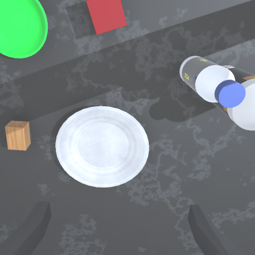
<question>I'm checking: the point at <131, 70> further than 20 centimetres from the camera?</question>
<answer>Yes</answer>
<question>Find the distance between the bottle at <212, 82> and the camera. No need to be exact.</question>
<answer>Around 29 centimetres</answer>
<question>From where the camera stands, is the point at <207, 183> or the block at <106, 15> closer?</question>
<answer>The block at <106, 15></answer>
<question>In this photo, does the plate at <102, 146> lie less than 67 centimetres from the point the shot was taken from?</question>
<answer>Yes</answer>
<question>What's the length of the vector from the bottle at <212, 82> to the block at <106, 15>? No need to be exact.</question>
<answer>Around 17 centimetres</answer>
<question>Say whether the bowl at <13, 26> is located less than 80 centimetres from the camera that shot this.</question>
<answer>Yes</answer>
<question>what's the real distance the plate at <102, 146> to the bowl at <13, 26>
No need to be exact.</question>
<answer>Around 25 centimetres</answer>
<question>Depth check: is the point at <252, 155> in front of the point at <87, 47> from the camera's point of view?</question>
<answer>No</answer>
